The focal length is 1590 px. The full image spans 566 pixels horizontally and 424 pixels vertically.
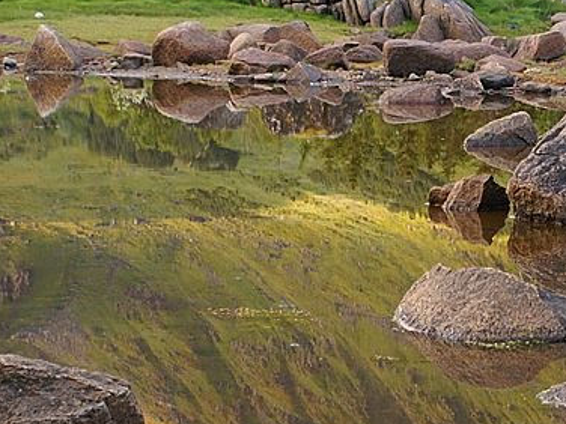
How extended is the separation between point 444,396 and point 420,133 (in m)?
21.0

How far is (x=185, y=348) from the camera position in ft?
44.3

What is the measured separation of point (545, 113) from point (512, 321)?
76.4 feet

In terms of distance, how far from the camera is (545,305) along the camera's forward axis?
542 inches

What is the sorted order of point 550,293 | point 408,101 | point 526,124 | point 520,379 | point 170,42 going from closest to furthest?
1. point 520,379
2. point 550,293
3. point 526,124
4. point 408,101
5. point 170,42

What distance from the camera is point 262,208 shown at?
21.9 meters

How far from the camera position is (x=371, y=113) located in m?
36.8

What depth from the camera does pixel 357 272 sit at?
55.6 feet

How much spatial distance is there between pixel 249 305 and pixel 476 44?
33742 mm

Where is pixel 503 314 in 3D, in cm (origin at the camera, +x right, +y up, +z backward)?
(190, -89, -1363)

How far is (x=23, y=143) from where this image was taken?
2903 cm

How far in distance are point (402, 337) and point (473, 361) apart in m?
1.00

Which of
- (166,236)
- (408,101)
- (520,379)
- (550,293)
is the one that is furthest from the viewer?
(408,101)

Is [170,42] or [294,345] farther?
[170,42]

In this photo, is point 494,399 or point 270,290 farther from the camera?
point 270,290

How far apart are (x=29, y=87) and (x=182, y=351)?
28.8 m

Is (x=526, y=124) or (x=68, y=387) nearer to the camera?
(x=68, y=387)

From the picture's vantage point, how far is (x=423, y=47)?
151 ft

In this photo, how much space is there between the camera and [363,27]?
2219 inches

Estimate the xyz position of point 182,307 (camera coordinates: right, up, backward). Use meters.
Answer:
(-0.94, -0.90, -15.17)

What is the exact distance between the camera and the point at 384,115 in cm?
3650

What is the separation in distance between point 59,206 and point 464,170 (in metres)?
7.40

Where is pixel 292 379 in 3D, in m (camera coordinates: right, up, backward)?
(0.08, -1.31, -12.49)
